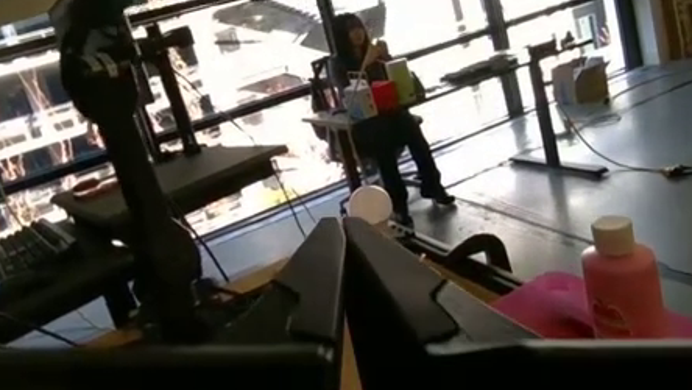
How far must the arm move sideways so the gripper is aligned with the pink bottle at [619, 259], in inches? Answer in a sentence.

The left/right gap between the gripper fingers and the pink bottle at [619, 259] measures 8.8 inches right.

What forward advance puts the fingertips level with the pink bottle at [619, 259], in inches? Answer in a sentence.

In the gripper's forward direction, the gap from the tips to the pink bottle at [619, 259] measures 8.7 inches.

